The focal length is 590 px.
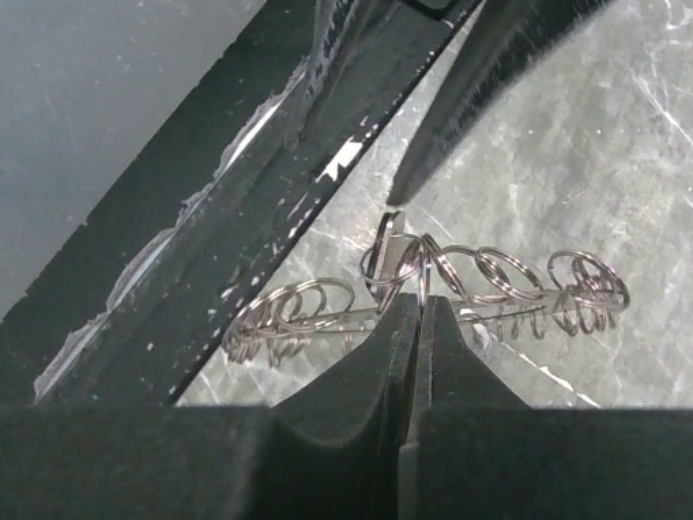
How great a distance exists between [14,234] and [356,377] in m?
0.385

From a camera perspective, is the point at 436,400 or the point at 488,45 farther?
the point at 488,45

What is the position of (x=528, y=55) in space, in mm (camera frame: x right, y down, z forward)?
(40, -45, 124)

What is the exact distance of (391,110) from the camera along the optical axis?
0.391 metres

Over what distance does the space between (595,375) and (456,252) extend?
0.365 feet

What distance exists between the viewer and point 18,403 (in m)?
0.390

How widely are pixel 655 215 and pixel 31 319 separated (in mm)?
394

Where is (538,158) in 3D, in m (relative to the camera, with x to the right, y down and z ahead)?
(0.124, -0.066, 0.367)

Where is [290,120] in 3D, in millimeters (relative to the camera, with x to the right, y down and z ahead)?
(-36, -92, 398)

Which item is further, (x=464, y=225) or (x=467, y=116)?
(x=464, y=225)

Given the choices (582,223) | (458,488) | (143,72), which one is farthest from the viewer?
(143,72)

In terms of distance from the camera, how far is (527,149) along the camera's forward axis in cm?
37.0

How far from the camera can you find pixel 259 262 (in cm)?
38.6

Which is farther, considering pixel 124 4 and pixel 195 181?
pixel 124 4

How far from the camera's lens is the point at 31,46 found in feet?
1.446

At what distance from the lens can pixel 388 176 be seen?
0.382m

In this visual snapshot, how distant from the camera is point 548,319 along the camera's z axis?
34.6 cm

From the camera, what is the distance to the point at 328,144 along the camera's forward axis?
1.288 feet

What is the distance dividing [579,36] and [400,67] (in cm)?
12.4

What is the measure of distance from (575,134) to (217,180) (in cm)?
23.4

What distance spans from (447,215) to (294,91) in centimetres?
13.3

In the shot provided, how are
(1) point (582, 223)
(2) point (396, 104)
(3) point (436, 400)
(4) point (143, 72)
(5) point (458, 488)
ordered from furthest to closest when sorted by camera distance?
(4) point (143, 72) > (2) point (396, 104) > (1) point (582, 223) > (3) point (436, 400) > (5) point (458, 488)

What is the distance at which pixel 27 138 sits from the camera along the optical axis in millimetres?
426
